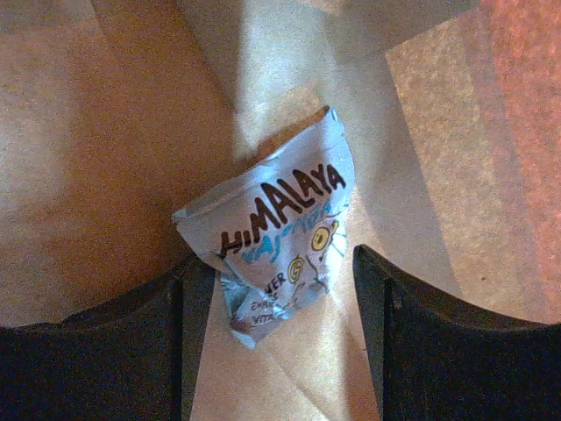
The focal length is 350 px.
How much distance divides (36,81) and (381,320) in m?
0.134

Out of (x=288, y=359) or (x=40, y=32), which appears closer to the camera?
(x=40, y=32)

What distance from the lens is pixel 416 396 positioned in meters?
0.079

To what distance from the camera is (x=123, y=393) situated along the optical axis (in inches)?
2.73

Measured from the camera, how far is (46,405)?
0.167 ft

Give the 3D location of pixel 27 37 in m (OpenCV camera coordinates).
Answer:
(-0.082, -0.056, 0.108)

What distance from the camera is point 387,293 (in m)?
0.100

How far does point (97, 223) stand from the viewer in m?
0.119

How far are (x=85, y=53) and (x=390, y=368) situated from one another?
142mm

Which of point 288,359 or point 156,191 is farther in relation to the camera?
point 288,359

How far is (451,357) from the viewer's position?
0.062 m

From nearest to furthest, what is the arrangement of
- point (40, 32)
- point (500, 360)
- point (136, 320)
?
point (500, 360), point (136, 320), point (40, 32)

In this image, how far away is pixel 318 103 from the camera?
0.534 feet

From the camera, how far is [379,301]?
0.108 metres

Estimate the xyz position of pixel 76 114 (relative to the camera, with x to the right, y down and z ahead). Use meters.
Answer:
(-0.071, -0.034, 0.116)

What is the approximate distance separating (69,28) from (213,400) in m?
0.156

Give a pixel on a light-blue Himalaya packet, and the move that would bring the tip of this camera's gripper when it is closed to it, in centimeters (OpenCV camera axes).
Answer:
(280, 232), offset (-0.1, -0.9, -1.1)
